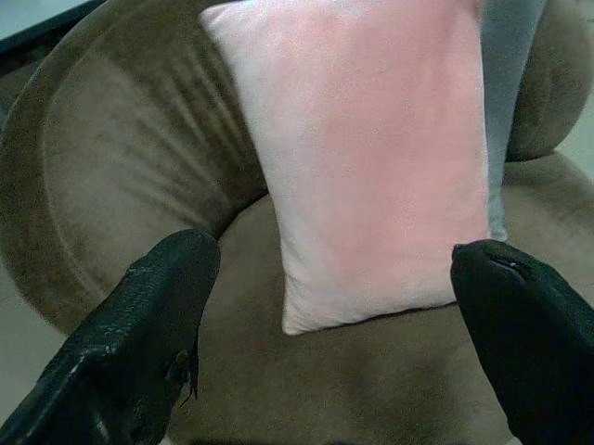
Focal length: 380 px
What distance is the spot at (554, 64) from the camera at in centimeters?
Answer:
55.4 centimeters.
What is the range offset of the spot at (151, 235) behind the spot at (431, 129) in centimeters?
Answer:
13.4 centimeters.
If you measured straight from the spot at (407, 190) to the spot at (554, 64) with a ruler, what would you get in centimeters?
Answer:
35.4 centimeters.
Is it the spot at (407, 190) or the spot at (244, 362) that's farther from the camera?
Answer:
The spot at (244, 362).
The spot at (539, 198) further away than the spot at (355, 79)? (yes/no)
Answer:
Yes.
How much is the distance from the spot at (539, 198) to the spot at (355, 79) in centimeters?
Answer:
40.7 centimeters.
